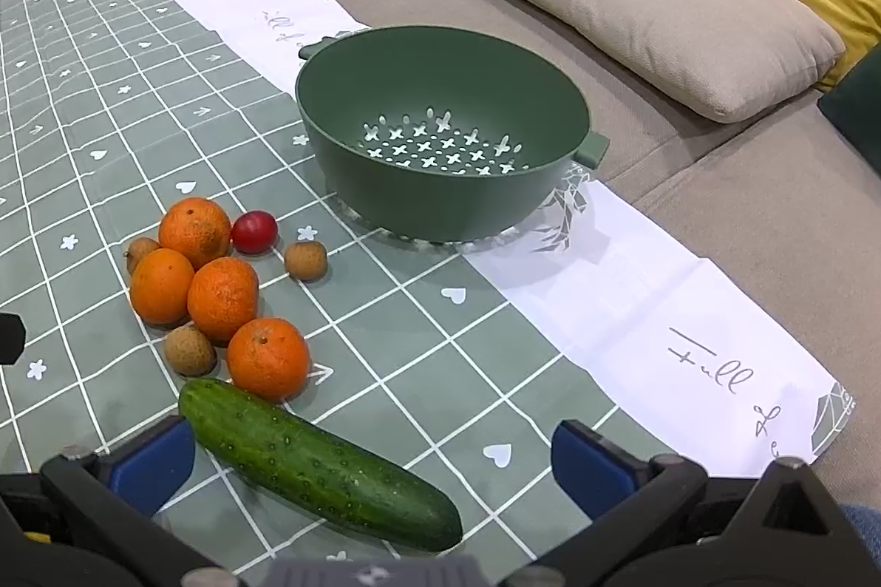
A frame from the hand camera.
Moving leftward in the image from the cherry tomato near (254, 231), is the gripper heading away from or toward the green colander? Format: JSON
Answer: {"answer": "away from"}
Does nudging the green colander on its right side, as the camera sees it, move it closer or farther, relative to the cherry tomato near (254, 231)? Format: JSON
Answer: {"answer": "closer"}
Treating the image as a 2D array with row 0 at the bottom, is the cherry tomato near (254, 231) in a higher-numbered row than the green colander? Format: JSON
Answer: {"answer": "no"}
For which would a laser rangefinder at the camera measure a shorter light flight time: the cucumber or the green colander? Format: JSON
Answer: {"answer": "the cucumber"}
